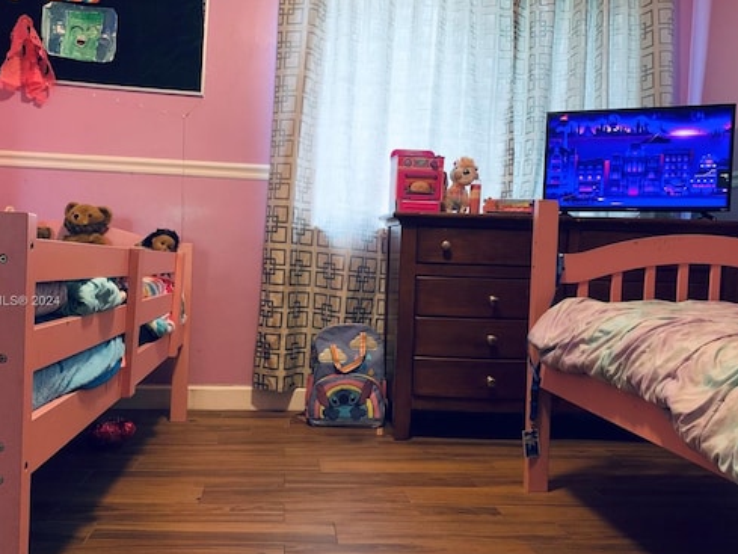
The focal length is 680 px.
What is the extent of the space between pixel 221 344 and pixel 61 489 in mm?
1070

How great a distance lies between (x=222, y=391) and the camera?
8.86 ft

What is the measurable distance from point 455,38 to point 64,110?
5.04 feet

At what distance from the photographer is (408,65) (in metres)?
2.73

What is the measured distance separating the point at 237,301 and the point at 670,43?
6.55 feet

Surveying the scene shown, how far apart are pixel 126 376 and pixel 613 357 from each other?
41.3 inches

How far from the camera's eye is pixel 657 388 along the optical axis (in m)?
1.15

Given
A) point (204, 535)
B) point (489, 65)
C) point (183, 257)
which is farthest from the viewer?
point (489, 65)

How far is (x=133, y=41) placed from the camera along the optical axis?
8.52 feet

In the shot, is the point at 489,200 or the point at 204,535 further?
the point at 489,200

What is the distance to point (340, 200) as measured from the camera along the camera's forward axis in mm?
2696

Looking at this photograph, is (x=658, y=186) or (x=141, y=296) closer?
(x=141, y=296)

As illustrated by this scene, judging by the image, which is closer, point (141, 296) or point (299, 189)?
point (141, 296)

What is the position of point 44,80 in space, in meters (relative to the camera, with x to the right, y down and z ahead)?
(-1.21, -0.73, 2.55)

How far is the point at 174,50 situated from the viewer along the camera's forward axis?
263cm

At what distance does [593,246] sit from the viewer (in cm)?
238

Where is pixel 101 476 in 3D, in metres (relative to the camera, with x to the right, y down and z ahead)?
(-0.72, 0.54, 1.81)

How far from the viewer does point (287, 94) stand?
2623 mm

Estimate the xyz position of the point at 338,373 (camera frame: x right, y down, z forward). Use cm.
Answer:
(-11, 36, 251)

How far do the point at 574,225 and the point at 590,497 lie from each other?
95cm

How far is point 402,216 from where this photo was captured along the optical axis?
230 cm

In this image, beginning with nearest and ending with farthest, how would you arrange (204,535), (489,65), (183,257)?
1. (204,535)
2. (183,257)
3. (489,65)

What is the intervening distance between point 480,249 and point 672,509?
3.28 feet
